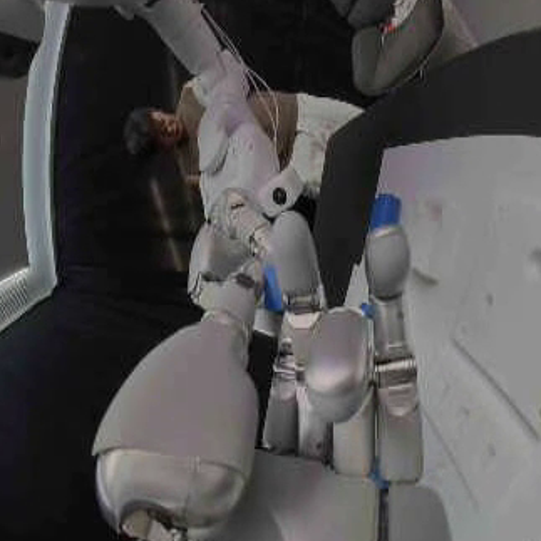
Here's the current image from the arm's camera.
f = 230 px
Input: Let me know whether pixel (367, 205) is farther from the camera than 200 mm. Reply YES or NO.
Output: YES
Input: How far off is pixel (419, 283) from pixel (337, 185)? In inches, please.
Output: roughly 14.2 in
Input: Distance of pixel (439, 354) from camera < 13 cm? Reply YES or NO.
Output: NO
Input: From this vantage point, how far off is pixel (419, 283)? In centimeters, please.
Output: roughly 23.0 cm
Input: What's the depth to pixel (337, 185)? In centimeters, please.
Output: roughly 54.3 cm
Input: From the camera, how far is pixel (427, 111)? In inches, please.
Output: roughly 9.5 in
